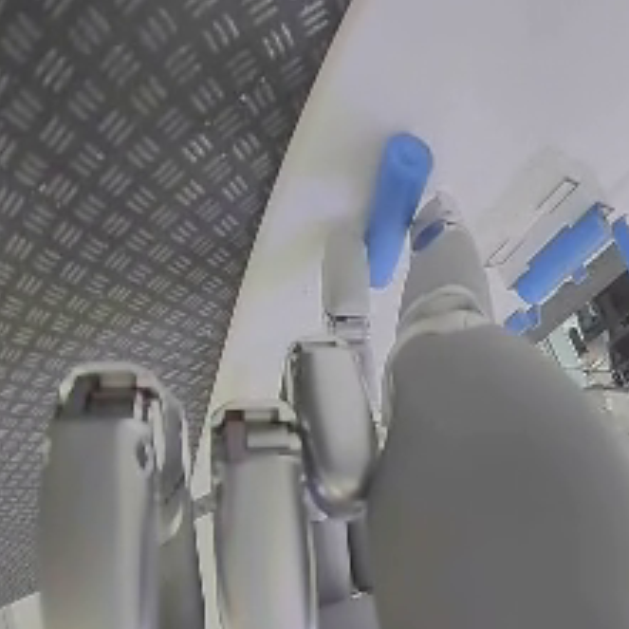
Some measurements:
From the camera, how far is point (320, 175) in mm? 108 mm.
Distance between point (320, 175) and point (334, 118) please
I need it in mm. 17 mm.
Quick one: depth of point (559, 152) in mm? 140 mm.
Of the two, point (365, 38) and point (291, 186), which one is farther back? Point (291, 186).
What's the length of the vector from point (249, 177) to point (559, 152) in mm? 131 mm.
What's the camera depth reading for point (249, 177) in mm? 102 mm.
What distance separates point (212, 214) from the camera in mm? 106 mm.
